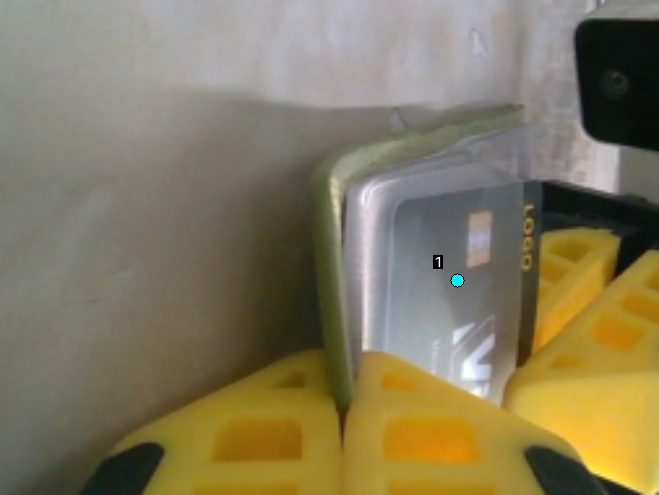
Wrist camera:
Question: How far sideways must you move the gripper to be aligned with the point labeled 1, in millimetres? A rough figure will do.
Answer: 21 right

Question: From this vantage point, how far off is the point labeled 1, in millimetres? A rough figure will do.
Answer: 106

